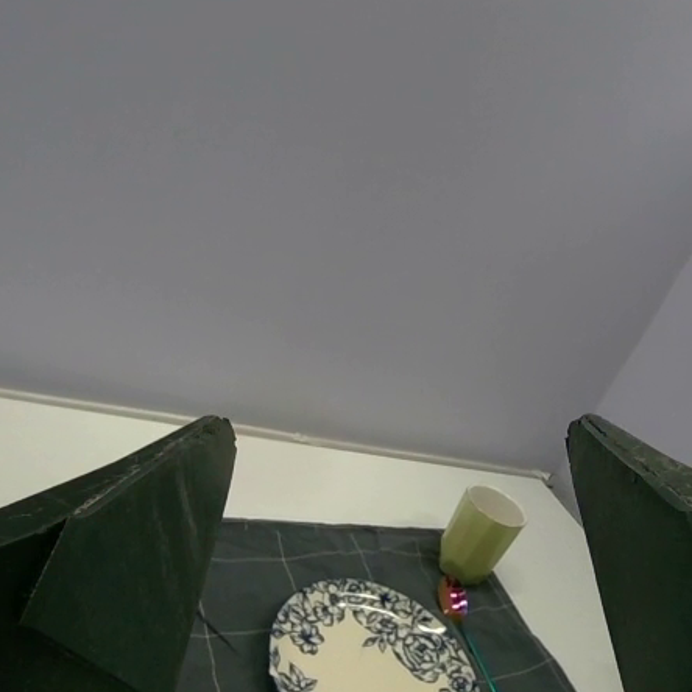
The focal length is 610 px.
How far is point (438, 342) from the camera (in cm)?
94.5
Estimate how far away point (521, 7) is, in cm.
73.7
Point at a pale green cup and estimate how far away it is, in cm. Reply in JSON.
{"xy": [488, 521], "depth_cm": 72.8}
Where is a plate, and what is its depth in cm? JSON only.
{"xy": [360, 655], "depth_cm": 59.3}
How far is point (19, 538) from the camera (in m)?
0.075
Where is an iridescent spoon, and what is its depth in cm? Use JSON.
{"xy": [454, 603], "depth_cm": 71.1}
